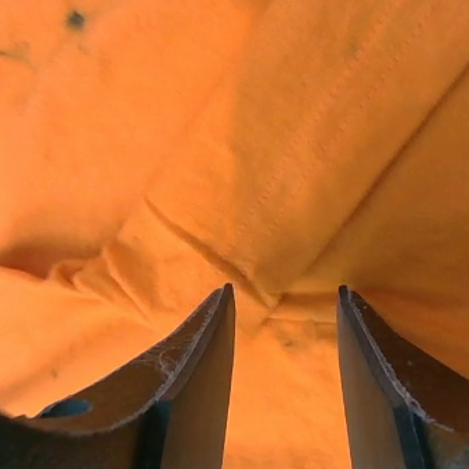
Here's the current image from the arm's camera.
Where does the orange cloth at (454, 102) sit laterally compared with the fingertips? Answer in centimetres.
3.9 cm right, roughly.

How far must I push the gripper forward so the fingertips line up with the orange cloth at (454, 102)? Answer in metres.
0.022 m along the approach axis.

